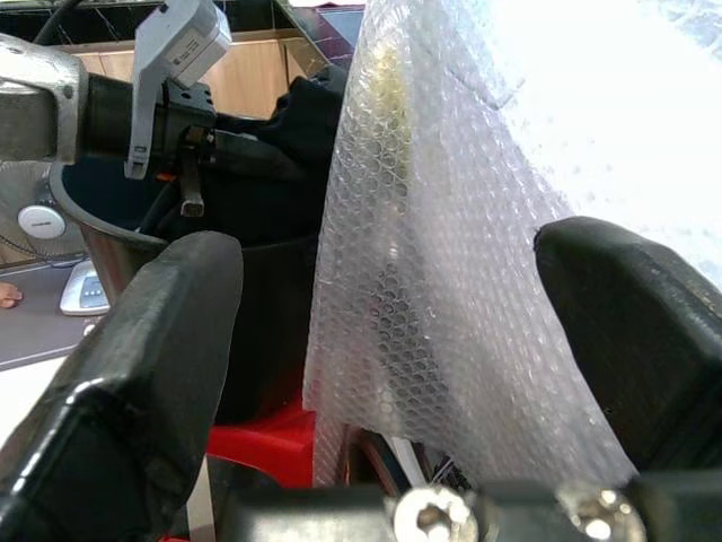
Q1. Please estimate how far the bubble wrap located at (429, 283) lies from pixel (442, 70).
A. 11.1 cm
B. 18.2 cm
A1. A

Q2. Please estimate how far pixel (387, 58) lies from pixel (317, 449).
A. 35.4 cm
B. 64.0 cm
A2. A

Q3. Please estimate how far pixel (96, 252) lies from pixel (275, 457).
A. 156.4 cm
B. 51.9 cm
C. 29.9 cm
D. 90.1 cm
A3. C

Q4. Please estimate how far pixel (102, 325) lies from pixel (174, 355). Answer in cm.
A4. 1.1 cm.

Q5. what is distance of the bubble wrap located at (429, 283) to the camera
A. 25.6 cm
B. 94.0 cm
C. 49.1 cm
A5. A

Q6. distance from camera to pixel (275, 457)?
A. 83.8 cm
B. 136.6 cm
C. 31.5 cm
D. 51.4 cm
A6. D

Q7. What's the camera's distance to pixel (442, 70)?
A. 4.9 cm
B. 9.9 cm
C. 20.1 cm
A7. C

